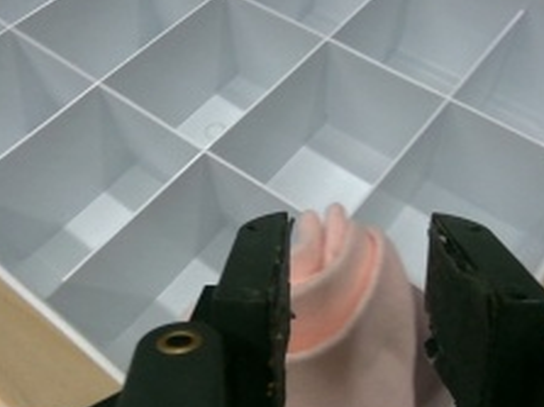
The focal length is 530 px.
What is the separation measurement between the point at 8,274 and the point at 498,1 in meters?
0.232

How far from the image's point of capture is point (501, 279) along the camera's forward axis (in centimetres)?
7.6

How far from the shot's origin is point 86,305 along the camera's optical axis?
203mm

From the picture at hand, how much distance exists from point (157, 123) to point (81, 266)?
0.064 metres

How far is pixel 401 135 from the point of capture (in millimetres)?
244

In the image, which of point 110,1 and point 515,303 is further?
point 110,1

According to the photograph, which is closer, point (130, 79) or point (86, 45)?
point (130, 79)

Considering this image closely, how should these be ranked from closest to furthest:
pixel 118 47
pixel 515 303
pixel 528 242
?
1. pixel 515 303
2. pixel 528 242
3. pixel 118 47

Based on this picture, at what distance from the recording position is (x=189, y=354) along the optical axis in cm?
6.6

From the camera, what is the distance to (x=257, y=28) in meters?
0.264

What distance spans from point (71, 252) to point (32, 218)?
0.023m

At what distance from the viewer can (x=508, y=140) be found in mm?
204

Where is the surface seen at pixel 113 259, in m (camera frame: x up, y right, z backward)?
(-0.021, -0.058, -0.199)

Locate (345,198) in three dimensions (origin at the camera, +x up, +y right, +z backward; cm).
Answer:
(0.2, 3.6, -25.5)

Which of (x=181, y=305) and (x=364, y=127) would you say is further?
(x=364, y=127)

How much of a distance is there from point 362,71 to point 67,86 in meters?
0.136

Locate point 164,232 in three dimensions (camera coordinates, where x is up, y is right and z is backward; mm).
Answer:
(-12, -42, -213)

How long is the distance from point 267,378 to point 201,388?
0.017 m

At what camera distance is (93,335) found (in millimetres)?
213

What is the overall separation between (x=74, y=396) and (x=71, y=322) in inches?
1.43

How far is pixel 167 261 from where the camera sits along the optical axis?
22.5 centimetres

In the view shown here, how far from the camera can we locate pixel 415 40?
288 millimetres

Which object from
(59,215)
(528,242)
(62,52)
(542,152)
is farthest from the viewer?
(62,52)
